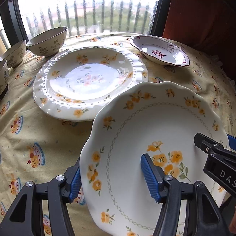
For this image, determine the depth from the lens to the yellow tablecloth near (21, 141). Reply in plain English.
The yellow tablecloth near (21, 141) appears at a camera distance of 13.4 centimeters.
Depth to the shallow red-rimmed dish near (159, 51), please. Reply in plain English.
The shallow red-rimmed dish near (159, 51) is at a depth of 28.1 centimeters.
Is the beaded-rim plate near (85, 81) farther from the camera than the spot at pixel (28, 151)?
Yes.
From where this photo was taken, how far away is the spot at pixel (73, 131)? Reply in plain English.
The spot at pixel (73, 131) appears at a camera distance of 15.4 centimeters.
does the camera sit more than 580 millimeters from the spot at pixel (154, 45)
No.
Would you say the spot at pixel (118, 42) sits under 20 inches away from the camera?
Yes.
